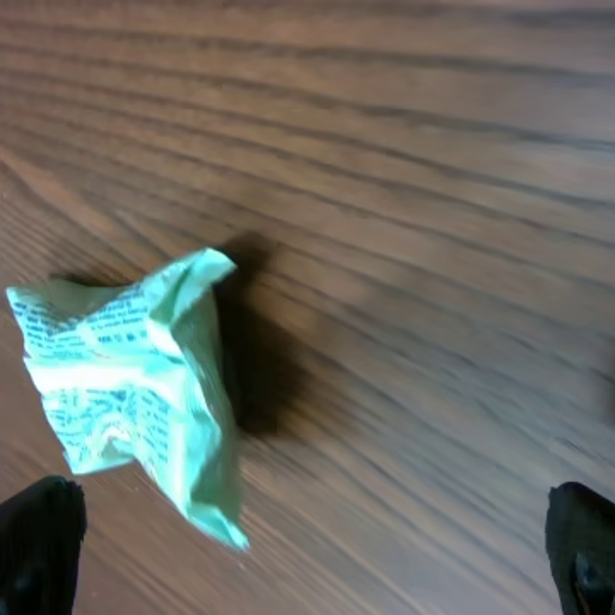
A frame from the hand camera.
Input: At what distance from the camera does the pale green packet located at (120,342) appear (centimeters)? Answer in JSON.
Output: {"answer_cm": 14.8}
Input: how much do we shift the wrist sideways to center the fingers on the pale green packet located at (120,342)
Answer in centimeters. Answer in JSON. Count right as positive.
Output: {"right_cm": -5.5}
